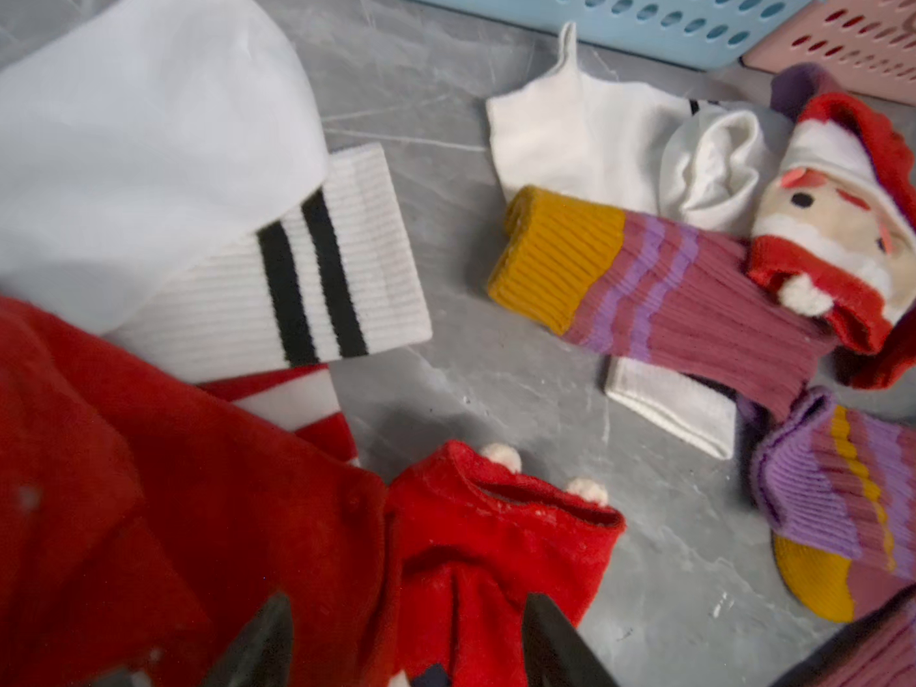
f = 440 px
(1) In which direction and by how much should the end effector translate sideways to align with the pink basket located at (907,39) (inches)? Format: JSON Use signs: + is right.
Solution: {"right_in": 11.5}
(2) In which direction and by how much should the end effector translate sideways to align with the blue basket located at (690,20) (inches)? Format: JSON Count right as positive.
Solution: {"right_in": 5.3}
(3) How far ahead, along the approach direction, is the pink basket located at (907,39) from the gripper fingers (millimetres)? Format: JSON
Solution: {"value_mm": 252}
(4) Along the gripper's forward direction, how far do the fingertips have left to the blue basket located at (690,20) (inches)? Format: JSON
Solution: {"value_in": 7.8}
